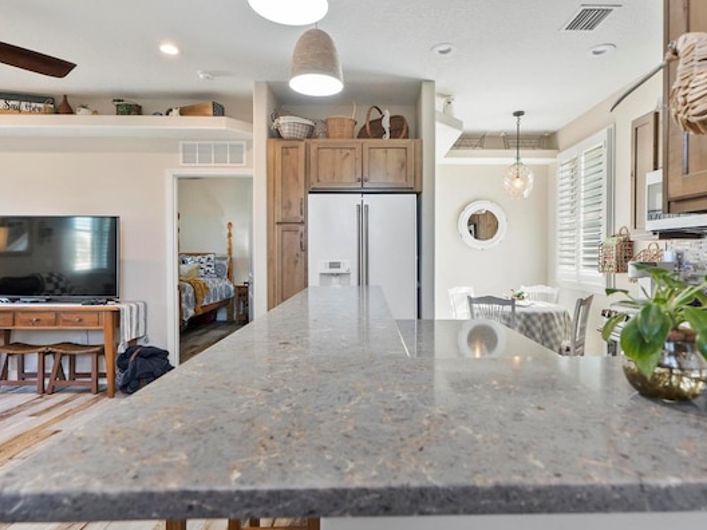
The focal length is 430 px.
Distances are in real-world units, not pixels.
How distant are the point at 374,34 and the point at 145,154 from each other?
2.67 metres

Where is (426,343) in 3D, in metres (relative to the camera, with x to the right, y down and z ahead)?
(0.33, 0.35, 1.93)

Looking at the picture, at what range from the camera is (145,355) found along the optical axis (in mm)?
3992

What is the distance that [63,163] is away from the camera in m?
4.39

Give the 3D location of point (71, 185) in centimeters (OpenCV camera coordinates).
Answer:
(-279, -79, 441)

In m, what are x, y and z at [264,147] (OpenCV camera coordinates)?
(-0.79, -1.05, 3.91)

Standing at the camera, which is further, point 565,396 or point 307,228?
point 307,228

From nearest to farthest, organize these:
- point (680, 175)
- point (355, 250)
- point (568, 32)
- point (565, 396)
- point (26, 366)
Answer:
point (565, 396) → point (680, 175) → point (568, 32) → point (355, 250) → point (26, 366)

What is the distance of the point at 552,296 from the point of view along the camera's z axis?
4998 mm

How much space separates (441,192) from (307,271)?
2.66 m

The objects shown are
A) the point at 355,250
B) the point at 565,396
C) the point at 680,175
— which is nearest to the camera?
the point at 565,396

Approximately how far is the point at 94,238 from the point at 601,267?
4706 millimetres

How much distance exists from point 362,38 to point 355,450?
3.10 m

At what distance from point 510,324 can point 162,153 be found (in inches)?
145

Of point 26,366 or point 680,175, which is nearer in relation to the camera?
point 680,175

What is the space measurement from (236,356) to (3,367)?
4588 mm

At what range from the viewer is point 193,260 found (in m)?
7.83

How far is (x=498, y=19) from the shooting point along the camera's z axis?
2716 mm

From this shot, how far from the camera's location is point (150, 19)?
9.34 ft

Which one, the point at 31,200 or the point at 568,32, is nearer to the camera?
the point at 568,32

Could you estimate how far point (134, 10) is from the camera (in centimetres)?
275

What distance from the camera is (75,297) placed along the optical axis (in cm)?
417

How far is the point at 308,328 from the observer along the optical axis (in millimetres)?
1186
